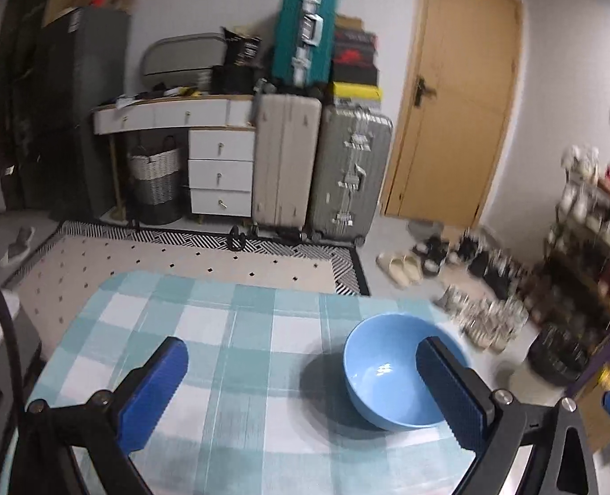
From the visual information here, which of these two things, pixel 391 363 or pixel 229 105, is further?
pixel 229 105

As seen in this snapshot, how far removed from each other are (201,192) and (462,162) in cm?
180.6

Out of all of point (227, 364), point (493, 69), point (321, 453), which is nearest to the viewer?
point (321, 453)

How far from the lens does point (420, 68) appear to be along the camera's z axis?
54.87 inches

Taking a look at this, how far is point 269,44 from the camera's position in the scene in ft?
4.215

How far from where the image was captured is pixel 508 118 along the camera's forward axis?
4.866 feet

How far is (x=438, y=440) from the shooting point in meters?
0.256

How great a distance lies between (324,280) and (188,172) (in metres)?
0.886

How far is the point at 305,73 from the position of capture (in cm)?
109.2

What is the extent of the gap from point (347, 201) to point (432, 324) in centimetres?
110.2

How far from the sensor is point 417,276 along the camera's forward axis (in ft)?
4.341

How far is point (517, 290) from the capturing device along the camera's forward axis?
4.274ft

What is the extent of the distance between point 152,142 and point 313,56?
111.8cm

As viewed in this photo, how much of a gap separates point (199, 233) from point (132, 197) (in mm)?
542

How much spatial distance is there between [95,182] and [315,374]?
1732 millimetres

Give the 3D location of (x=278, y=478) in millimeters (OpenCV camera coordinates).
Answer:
(-27, 244, 211)

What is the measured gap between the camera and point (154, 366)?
0.080 metres

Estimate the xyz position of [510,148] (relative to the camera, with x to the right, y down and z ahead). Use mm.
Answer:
(1620, -800, 1606)

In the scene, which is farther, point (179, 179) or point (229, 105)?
point (179, 179)

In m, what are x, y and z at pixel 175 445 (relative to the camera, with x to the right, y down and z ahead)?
(-0.145, 0.221, 0.220)

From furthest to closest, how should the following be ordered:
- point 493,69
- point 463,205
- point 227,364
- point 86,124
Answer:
1. point 463,205
2. point 493,69
3. point 86,124
4. point 227,364

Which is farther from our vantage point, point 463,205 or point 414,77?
point 463,205

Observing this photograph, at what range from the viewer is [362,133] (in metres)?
1.188
